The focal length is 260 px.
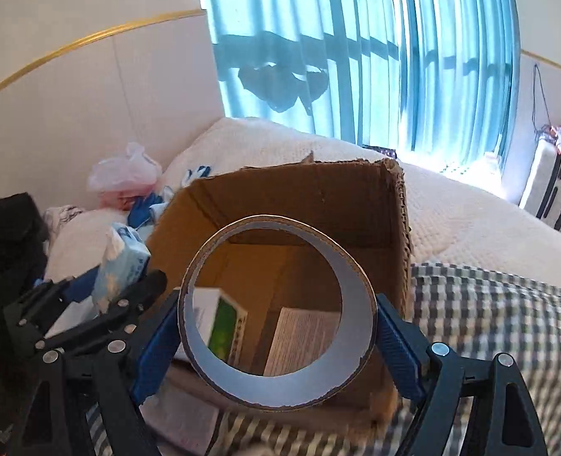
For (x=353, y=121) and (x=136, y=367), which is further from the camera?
(x=353, y=121)

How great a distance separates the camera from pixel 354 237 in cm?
30.5

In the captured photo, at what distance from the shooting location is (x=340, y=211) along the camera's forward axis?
11.09 inches

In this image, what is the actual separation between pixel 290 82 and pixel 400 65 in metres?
1.004

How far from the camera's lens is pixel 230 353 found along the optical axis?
0.277 meters

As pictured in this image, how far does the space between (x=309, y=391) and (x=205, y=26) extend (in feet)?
3.234

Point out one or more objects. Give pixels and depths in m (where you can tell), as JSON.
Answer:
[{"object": "printed sheet", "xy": [304, 331], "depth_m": 0.265}, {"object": "box", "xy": [288, 195], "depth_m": 0.291}, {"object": "white bed", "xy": [467, 215], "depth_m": 0.339}, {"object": "tape roll", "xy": [356, 290], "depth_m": 0.107}, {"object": "checked cloth", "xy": [510, 319]}, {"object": "green-and-white carton", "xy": [222, 319], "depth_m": 0.273}]

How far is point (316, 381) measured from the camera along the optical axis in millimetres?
100

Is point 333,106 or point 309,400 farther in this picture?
point 333,106

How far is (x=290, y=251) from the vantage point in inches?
14.34

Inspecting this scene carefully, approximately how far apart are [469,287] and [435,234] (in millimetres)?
114

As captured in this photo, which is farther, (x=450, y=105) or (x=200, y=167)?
(x=450, y=105)

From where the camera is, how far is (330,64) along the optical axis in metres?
1.175

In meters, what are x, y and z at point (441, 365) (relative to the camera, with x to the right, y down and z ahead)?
(0.049, 0.042, 0.059)

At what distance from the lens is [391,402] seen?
11.4cm

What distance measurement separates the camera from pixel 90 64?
0.465 meters

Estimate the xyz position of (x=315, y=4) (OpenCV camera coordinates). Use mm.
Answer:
(180, -1129, 925)

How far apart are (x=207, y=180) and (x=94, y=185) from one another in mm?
395
